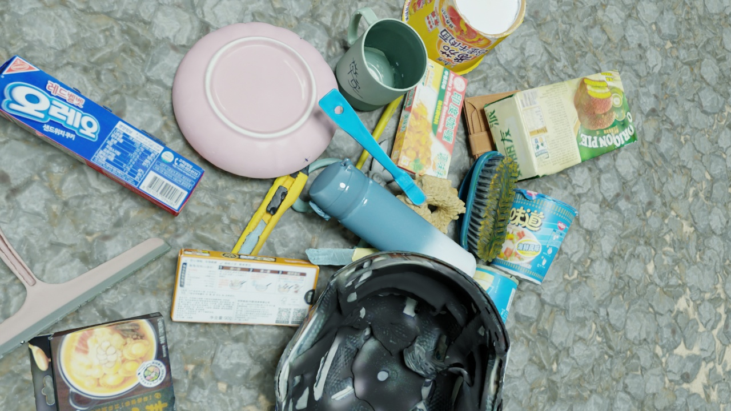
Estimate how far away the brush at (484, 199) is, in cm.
68.8
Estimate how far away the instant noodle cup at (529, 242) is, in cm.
70.9
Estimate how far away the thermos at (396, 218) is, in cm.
61.4
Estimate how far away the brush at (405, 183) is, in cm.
61.8
